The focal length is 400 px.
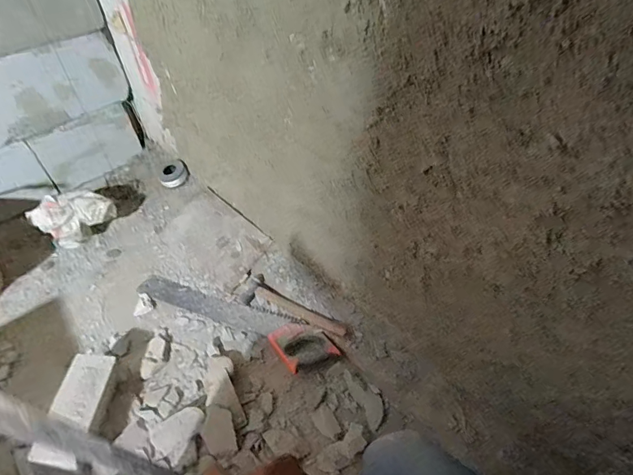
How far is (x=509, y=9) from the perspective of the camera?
36.4cm

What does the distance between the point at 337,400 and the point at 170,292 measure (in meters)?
0.52

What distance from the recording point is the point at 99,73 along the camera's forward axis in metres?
1.18

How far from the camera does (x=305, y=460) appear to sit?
0.81m

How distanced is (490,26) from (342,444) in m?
0.77

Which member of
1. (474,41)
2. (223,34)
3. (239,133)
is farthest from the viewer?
(239,133)

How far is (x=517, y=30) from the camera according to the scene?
369mm

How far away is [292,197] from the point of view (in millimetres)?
899

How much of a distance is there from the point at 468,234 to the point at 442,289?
0.498 ft

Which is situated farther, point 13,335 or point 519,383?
point 13,335

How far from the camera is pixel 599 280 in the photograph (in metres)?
0.44

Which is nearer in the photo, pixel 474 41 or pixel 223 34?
pixel 474 41

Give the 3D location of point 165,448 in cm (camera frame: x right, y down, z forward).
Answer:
(-29.6, 41.5, 81.6)

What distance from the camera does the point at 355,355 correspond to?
922mm

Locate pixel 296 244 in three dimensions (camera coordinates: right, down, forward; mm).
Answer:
(-48, 16, 1018)

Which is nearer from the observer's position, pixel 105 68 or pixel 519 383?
pixel 519 383

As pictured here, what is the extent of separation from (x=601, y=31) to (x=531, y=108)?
0.09 metres

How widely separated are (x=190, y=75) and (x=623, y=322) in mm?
929

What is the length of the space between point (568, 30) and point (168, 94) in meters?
0.99

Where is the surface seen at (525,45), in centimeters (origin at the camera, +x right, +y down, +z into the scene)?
(19.9, -18.3, 37.2)

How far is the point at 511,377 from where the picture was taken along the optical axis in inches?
26.49

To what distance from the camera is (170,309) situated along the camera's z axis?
1.06m

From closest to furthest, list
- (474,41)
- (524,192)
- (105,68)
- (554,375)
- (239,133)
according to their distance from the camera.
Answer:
(474,41) → (524,192) → (554,375) → (239,133) → (105,68)
